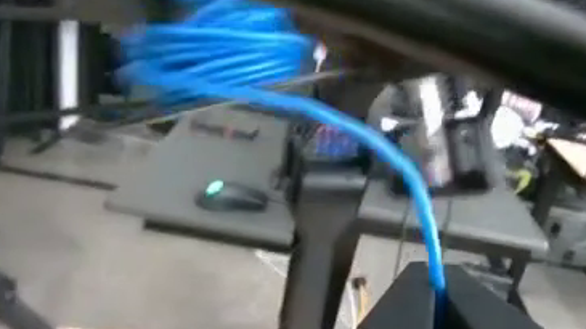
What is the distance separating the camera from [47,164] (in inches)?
117.53

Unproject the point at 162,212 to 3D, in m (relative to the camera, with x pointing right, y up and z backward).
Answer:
(-0.215, -0.083, -0.927)

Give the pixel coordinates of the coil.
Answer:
(211, 42)

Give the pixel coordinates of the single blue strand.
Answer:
(432,273)

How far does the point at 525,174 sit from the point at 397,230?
2218 mm

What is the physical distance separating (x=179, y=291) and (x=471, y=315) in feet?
7.233

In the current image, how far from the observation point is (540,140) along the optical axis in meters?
2.299

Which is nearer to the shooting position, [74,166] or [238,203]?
[238,203]

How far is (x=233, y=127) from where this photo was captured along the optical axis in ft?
4.368

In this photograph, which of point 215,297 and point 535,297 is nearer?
point 215,297

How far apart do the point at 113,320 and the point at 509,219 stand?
1532mm

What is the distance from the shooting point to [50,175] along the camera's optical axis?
114.02 inches

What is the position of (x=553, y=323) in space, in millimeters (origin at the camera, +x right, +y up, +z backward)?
(1250, -768, -2290)

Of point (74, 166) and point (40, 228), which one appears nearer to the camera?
point (40, 228)

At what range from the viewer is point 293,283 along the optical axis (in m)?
0.588

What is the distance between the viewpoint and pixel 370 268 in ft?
8.193

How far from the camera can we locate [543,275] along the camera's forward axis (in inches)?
105.94

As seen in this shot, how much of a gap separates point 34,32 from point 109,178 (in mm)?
780

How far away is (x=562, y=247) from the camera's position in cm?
298.4
